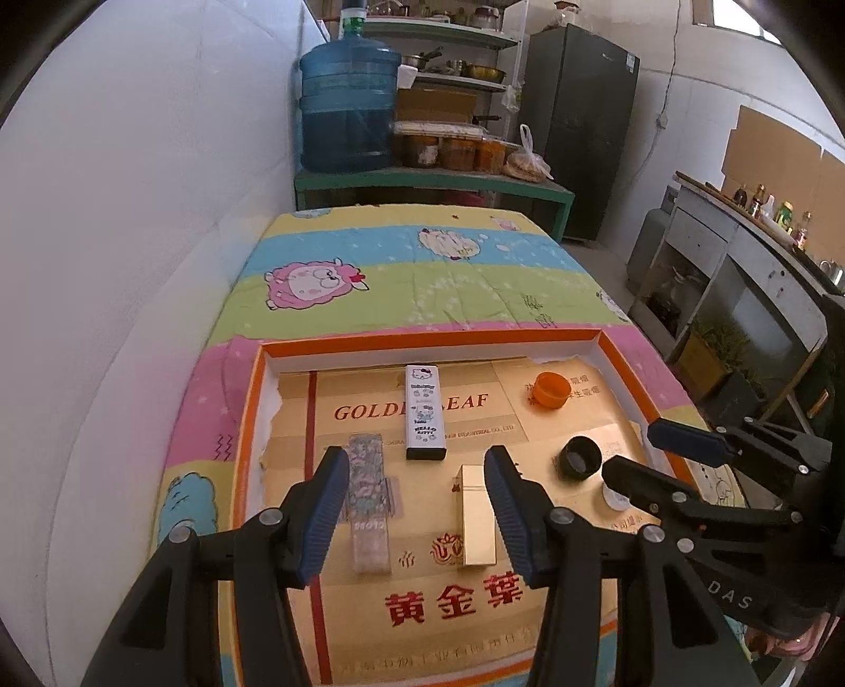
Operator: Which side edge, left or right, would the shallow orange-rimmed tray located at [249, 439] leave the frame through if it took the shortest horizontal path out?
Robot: left
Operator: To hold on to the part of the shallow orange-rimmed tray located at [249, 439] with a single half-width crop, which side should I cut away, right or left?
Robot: right
